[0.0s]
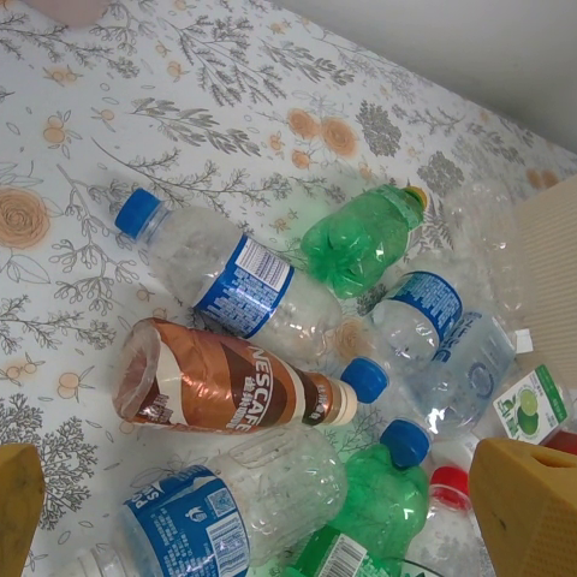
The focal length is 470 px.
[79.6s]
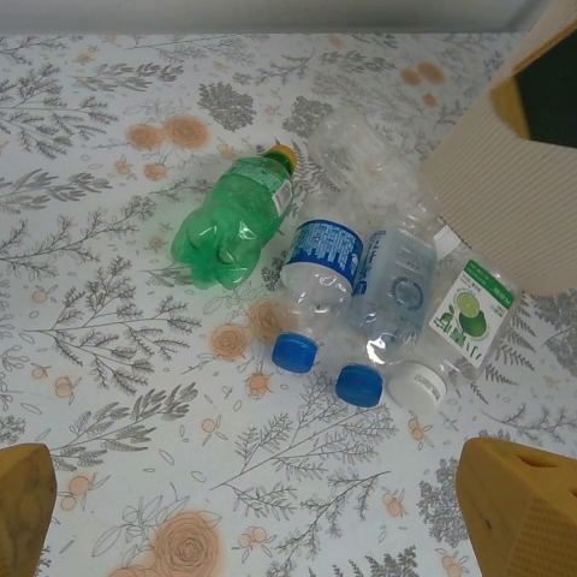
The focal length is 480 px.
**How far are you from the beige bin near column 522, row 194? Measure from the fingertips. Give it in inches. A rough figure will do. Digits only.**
16

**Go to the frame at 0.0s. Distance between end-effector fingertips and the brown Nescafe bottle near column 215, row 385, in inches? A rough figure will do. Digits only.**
6

